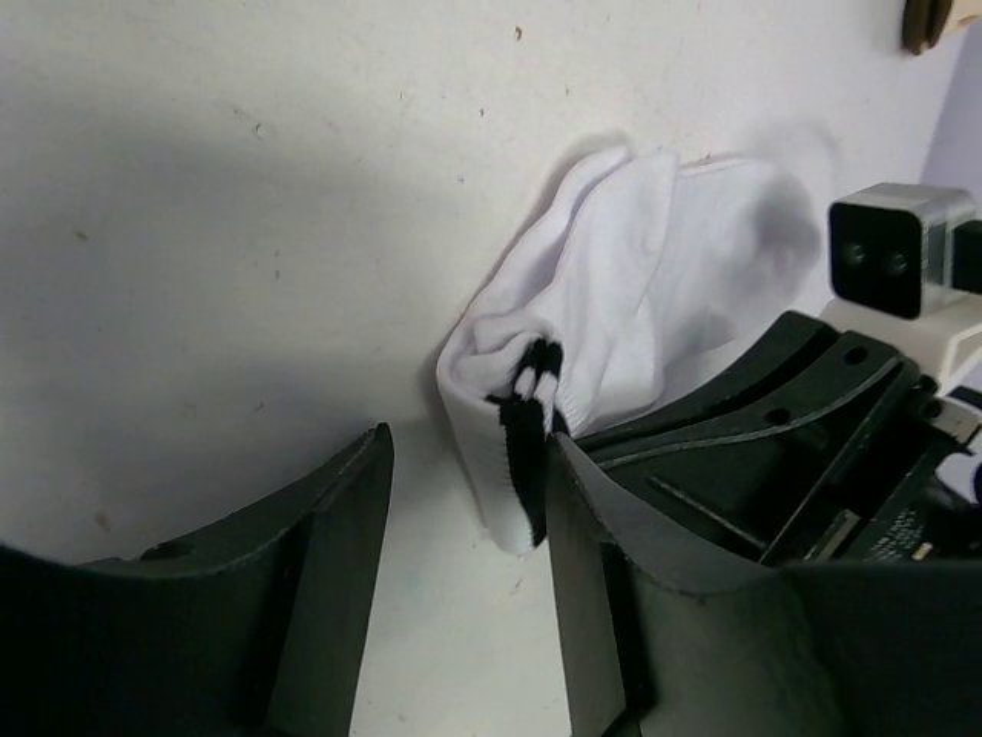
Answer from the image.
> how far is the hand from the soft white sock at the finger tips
~0.139 meters
